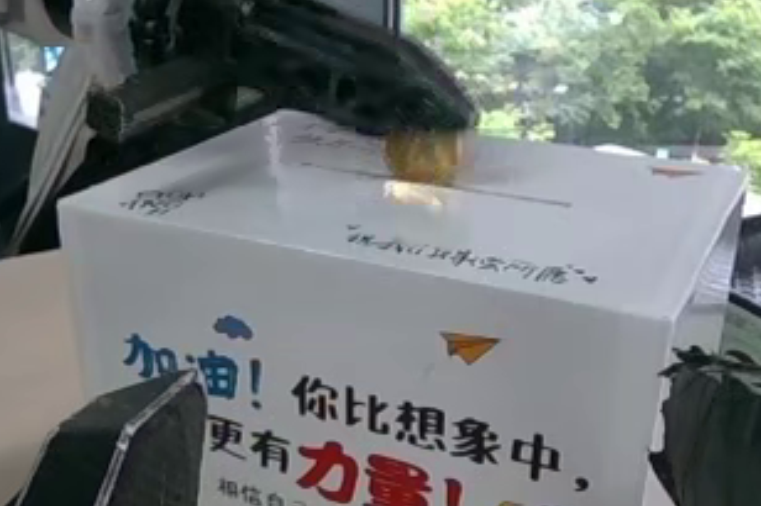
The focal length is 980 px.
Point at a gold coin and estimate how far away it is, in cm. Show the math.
Location: (423, 151)
Opposite edges: (386, 159), (463, 159)
Size in pixels = 463 − 386 = 77 px
Real size ≈ 2.2 cm
Distance = focal length × real size / size in pixels = 980 × 2.2 / 77 = 28.0 cm
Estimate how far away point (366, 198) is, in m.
0.268
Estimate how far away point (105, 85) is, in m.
0.295
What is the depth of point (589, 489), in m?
0.216
